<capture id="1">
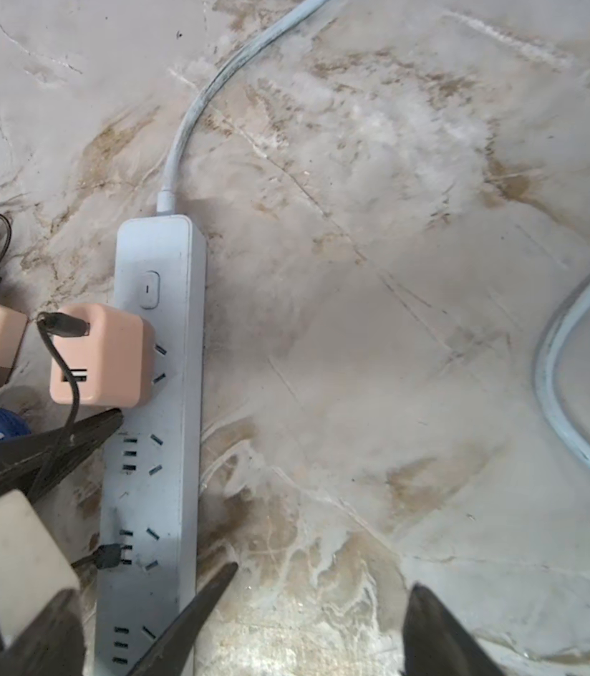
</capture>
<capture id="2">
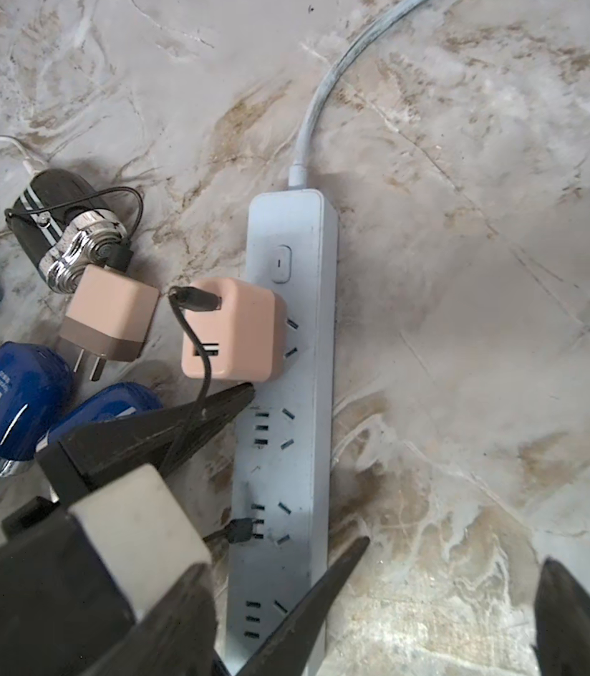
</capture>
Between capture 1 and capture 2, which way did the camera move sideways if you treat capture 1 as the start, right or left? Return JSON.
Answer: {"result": "left"}
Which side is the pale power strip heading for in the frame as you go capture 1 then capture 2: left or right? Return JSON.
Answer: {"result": "right"}
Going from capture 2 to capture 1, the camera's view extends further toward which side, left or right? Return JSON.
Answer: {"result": "right"}
